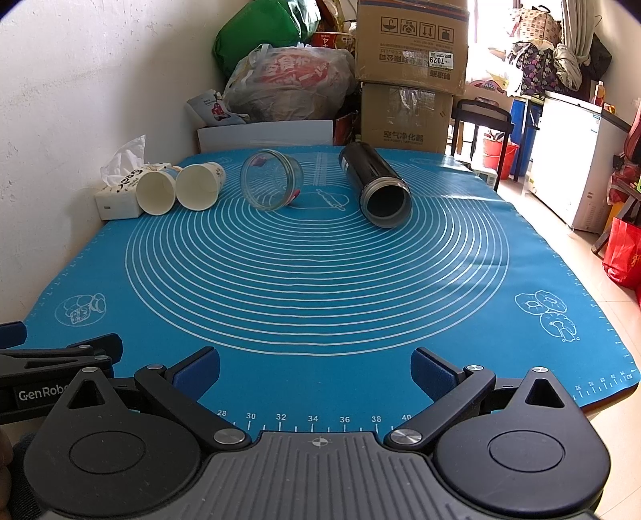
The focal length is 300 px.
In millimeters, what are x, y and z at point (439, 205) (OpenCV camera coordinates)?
(179, -115, 422)

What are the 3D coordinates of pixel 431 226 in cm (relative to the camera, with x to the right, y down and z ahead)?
(14.2, -7.1, 36.7)

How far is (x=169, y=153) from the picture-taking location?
23.44 inches

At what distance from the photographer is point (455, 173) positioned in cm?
55.8

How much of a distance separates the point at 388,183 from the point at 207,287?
8.77 inches

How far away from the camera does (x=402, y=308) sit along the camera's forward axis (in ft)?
0.815

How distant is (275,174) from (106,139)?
12.72 inches

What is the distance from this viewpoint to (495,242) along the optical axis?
0.339 meters

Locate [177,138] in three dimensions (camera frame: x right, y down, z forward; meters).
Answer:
(-0.356, -0.351, 0.618)

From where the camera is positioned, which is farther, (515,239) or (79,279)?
(515,239)

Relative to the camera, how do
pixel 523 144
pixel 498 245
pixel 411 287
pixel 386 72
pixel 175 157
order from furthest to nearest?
1. pixel 523 144
2. pixel 175 157
3. pixel 386 72
4. pixel 498 245
5. pixel 411 287

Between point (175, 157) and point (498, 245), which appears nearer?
point (498, 245)

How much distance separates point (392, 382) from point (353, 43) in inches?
46.03

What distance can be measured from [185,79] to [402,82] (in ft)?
1.787

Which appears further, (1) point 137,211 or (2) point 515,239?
(1) point 137,211

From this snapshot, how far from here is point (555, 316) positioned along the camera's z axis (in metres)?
0.231

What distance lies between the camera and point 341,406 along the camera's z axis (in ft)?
0.585

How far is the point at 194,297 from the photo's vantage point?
0.856ft

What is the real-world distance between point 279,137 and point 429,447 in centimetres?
74.6

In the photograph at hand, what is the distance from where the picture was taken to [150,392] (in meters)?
0.071

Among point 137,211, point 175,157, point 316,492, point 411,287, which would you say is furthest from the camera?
point 175,157

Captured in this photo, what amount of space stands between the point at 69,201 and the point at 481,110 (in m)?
0.971

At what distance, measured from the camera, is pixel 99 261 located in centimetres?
31.2
